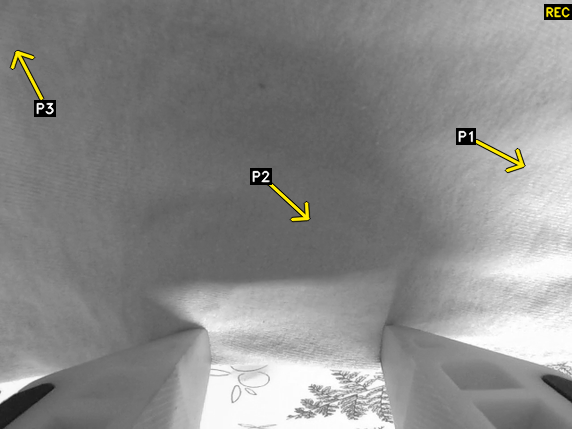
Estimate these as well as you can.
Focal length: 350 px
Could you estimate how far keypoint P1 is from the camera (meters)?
Keypoint P1 appears at a camera distance of 0.072 meters.
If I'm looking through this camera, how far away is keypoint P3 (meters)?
Keypoint P3 appears at a camera distance of 0.054 meters.
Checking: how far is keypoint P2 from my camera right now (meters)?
Keypoint P2 is at a depth of 0.075 meters.
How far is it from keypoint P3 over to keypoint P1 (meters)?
The distance of keypoint P3 from keypoint P1 is about 0.094 meters.
